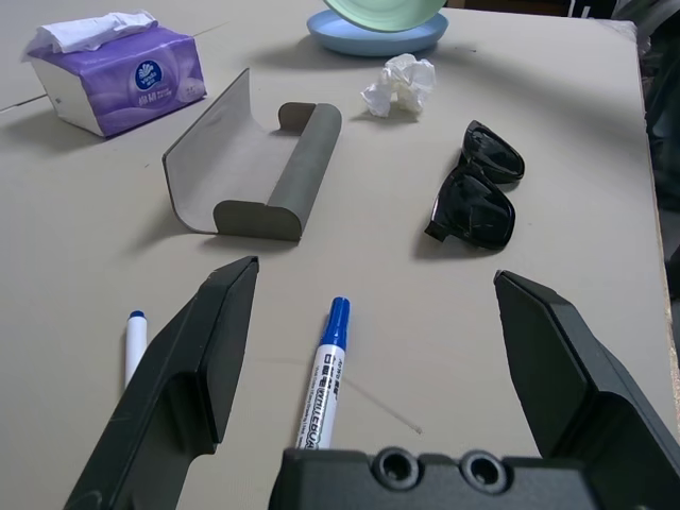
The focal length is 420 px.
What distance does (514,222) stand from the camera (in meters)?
0.282

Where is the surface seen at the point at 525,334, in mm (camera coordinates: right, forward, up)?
(47, 106, -19)

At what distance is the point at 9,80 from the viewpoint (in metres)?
0.499

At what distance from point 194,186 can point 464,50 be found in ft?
1.397

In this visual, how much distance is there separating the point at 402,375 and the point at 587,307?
11.7 cm

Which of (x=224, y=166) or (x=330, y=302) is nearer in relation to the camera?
(x=330, y=302)

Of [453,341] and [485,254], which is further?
[485,254]

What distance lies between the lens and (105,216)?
303 millimetres

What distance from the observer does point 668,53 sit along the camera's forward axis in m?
1.415

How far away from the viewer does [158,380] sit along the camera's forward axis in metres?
0.076

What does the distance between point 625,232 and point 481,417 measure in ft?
0.596

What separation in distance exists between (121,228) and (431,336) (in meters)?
0.222

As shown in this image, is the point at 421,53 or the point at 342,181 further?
the point at 421,53

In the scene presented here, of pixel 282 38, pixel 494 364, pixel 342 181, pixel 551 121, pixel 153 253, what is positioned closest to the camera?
pixel 494 364

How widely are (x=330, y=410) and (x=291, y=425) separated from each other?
0.070 ft

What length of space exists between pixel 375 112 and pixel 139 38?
234mm

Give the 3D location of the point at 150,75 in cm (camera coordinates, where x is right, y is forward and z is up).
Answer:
(-17.8, 38.9, 17.2)

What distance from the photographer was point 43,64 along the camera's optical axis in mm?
371

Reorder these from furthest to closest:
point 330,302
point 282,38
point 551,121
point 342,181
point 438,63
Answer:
point 282,38
point 438,63
point 551,121
point 342,181
point 330,302

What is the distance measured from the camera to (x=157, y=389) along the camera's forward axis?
7.5cm

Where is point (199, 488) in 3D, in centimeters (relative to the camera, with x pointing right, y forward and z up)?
(-5.8, 17.2, -9.4)

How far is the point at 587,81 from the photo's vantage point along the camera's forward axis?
46.4 centimetres

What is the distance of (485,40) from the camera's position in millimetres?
571
